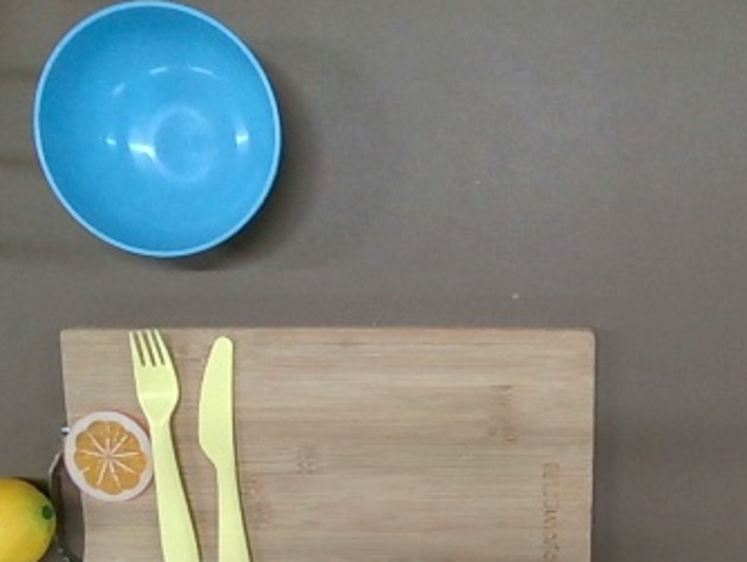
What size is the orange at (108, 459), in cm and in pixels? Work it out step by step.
Actual span ≈ 5.6 cm
Edge pixels: (108, 413), (108, 500)
Span in pixels = 500 - 413 = 87 px
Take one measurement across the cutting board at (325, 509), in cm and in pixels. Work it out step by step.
Actual span ≈ 32.2 cm
Edge pixels: (83, 509), (589, 509)
Span in pixels = 589 - 83 = 506 px
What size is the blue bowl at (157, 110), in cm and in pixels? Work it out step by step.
Actual span ≈ 13.4 cm
Edge pixels: (65, 36), (249, 220)
Span in pixels = sqrt((249 - 65)^2 + (220 - 36)^2) = 260 px
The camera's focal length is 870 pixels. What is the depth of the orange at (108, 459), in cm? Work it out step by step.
Distance from the camera = focal length * actual span / span in pixels = 870 * 5.6 / 87 = 56.0 cm
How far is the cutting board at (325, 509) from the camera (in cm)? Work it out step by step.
Distance from the camera = focal length * actual span / span in pixels = 870 * 32.2 / 506 = 55.4 cm
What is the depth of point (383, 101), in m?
0.518
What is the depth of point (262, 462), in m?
0.545
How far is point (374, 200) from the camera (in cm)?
52.9
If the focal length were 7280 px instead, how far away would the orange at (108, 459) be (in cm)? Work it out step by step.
Distance from the camera = focal length * actual span / span in pixels = 7280 * 5.6 / 87 = 468.6 cm
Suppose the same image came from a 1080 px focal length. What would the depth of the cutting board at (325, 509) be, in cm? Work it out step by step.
Distance from the camera = focal length * actual span / span in pixels = 1080 * 32.2 / 506 = 68.7 cm
